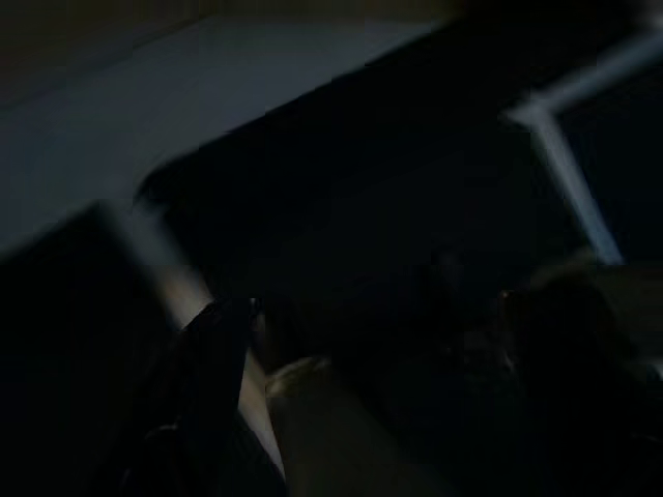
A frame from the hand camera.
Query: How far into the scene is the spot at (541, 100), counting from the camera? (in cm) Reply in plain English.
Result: The estimated depth of the spot at (541, 100) from the camera is 70.2cm.
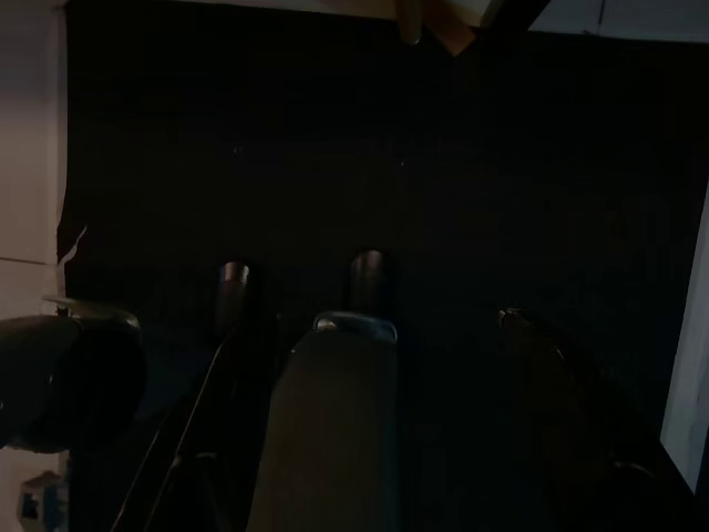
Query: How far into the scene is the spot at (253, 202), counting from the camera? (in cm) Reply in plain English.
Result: The estimated depth of the spot at (253, 202) from the camera is 61.3cm.
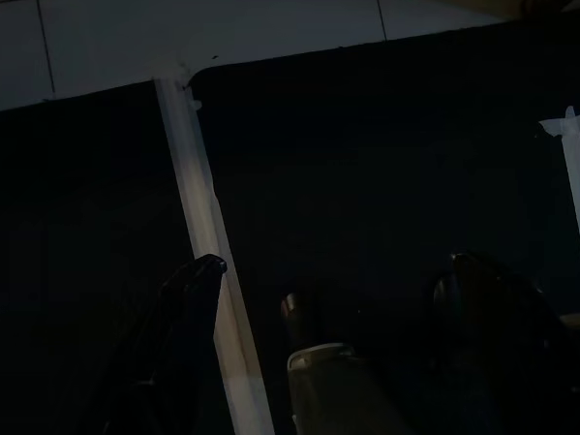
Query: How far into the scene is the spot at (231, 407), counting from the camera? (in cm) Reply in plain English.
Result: The estimated depth of the spot at (231, 407) from the camera is 64.0cm.
